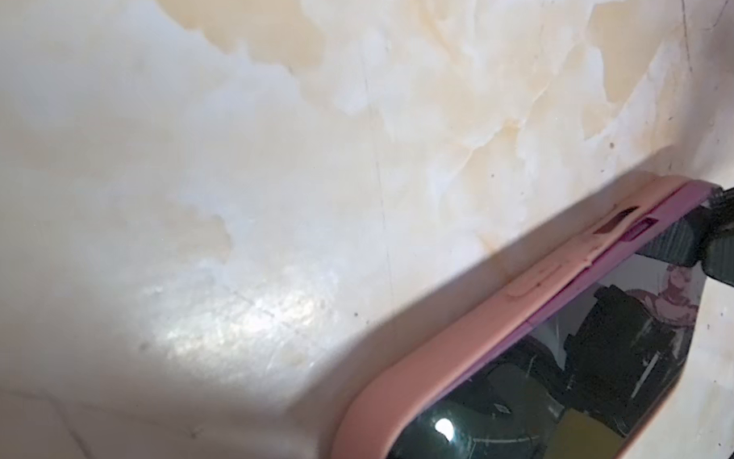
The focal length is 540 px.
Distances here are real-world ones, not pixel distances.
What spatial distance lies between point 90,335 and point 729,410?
1.114 ft

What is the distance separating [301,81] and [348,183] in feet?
0.06

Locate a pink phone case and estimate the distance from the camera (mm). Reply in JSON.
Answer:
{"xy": [421, 367], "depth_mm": 102}

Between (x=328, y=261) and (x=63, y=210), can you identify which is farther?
(x=328, y=261)

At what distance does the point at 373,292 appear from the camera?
0.10 meters

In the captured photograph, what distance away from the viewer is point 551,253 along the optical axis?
13.5 cm

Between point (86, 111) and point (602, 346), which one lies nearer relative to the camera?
point (86, 111)

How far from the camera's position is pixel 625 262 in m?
0.14

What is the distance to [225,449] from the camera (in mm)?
82

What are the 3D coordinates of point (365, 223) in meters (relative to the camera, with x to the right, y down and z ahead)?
(0.000, -0.001, 0.092)

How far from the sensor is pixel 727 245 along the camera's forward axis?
161 mm

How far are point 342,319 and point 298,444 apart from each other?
0.068 ft

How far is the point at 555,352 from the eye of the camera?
0.400ft

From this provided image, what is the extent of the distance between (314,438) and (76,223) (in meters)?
0.05

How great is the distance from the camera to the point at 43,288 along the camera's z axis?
0.06 metres

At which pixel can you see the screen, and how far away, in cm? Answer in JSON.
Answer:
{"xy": [548, 410], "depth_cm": 12.5}

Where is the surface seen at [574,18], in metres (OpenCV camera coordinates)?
(0.047, -0.045, 0.122)

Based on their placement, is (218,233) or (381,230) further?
(381,230)

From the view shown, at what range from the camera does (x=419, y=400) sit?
94mm
